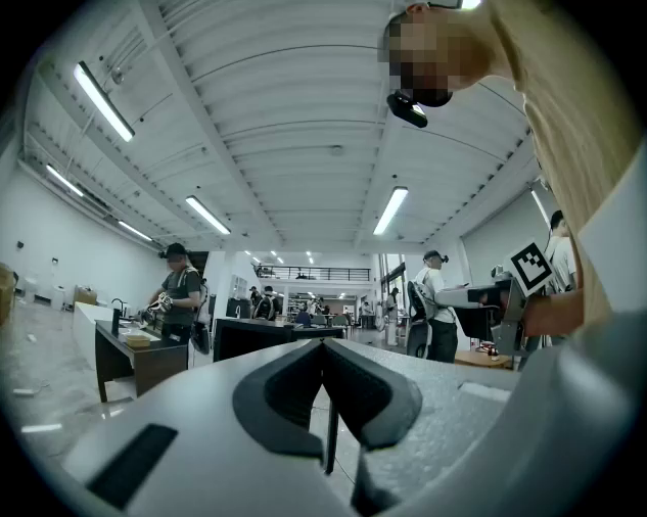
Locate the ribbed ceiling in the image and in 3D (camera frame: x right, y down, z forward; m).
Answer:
[305,122], at (-0.197, -1.438, 1.313)

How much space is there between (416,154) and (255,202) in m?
2.50

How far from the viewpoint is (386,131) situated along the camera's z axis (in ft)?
4.21

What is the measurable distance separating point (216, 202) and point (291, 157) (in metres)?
1.79

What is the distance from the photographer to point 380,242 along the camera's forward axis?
12.603 ft

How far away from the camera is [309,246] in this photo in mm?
4011

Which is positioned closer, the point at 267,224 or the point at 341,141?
the point at 341,141

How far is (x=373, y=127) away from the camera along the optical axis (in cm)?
131.6

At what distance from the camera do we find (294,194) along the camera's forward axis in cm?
239.2

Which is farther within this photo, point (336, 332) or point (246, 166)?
point (246, 166)

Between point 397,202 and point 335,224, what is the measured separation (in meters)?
1.44

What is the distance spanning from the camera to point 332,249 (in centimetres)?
394.5

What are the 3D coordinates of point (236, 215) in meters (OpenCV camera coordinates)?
(-1.781, -0.895, 2.879)

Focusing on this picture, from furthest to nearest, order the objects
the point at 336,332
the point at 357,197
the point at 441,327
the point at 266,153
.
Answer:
the point at 357,197 > the point at 266,153 > the point at 441,327 > the point at 336,332

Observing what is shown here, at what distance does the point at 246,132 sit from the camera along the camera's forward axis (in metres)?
1.37

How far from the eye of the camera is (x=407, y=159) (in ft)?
5.33

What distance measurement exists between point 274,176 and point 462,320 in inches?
95.84

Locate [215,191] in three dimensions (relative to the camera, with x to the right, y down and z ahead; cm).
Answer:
(-186.2, -115.5, 223.0)
